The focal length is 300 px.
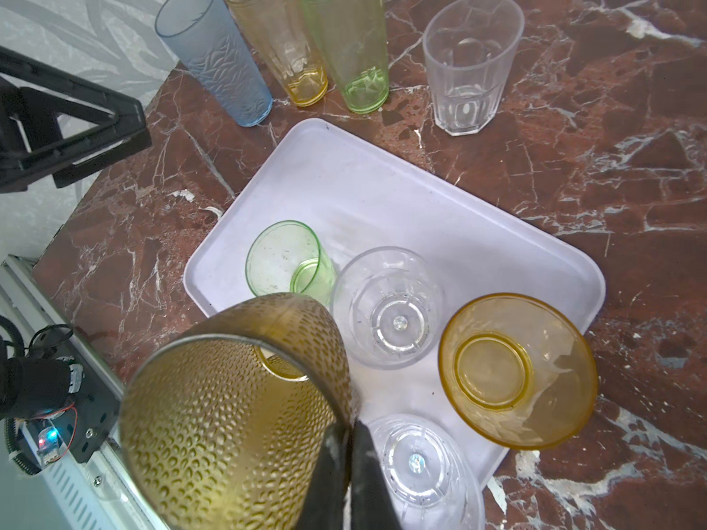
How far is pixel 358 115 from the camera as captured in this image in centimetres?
39.8

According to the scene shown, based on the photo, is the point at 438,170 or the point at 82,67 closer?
the point at 438,170

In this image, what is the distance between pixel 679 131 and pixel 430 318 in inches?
11.00

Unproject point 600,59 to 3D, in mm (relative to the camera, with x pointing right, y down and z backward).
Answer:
(264, -205, -330)

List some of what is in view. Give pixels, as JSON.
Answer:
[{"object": "tall grey-blue glass", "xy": [217, 59]}, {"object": "short yellow glass", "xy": [518, 371]}]

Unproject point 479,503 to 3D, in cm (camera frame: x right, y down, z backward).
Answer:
(9.8, 17.4, -23.4)

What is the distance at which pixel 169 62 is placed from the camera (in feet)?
2.022

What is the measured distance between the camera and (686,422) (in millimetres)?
224

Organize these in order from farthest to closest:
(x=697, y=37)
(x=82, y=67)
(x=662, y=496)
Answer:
(x=82, y=67) > (x=697, y=37) > (x=662, y=496)

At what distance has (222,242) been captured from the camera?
0.388 meters

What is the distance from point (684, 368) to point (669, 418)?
0.037 m

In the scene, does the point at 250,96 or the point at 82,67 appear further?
the point at 82,67

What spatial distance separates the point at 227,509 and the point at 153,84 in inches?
29.84

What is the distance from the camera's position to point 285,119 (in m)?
0.432

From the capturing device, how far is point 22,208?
51.0cm

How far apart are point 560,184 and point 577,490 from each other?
9.62 inches

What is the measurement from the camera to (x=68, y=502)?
1.082 feet

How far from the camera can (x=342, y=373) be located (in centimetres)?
10.3
